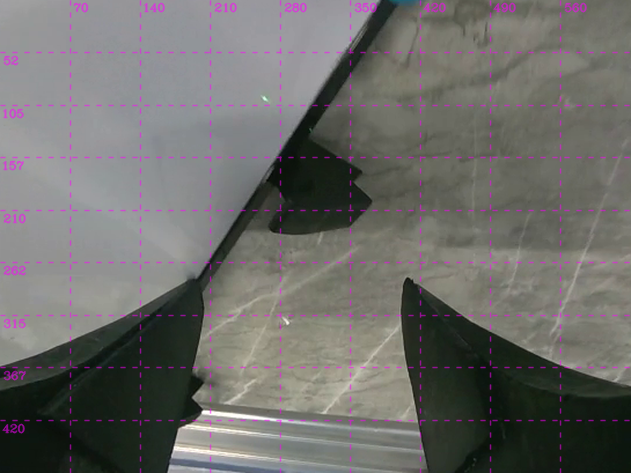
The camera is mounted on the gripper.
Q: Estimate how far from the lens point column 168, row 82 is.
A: 134 mm, roughly.
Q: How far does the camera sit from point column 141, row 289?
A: Around 189 mm.
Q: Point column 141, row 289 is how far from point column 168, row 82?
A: About 92 mm.
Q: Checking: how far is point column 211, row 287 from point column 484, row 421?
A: Best guess: 139 mm.
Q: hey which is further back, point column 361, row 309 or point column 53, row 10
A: Point column 361, row 309 sits farther back.
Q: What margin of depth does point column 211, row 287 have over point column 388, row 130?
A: Estimated 52 mm.
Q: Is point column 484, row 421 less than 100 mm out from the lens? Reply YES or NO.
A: YES
